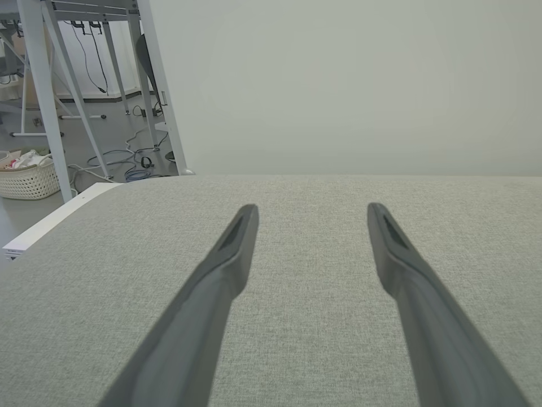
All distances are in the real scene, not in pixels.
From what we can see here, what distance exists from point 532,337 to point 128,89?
2.979m

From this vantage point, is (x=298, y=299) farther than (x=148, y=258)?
No

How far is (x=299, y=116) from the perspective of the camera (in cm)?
65.6

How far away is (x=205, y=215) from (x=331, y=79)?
16.73 inches

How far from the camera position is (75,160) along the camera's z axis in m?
1.676

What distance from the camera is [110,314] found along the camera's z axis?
0.870 feet

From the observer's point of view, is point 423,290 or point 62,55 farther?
point 62,55

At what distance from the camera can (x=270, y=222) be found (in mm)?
355

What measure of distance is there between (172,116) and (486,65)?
0.742 m

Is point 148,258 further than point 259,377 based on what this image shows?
Yes

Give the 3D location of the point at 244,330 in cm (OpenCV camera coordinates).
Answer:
(-2.2, 10.6, 23.6)

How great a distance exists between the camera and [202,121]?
28.49 inches

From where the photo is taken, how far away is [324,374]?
20.1 cm

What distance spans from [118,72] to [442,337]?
2831mm

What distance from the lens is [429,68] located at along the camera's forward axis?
535mm

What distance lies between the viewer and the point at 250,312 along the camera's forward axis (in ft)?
0.818

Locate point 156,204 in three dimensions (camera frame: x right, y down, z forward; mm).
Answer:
(-169, 0, 428)

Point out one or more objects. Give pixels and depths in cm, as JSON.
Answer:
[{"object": "basket", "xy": [19, 175], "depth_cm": 122.3}]
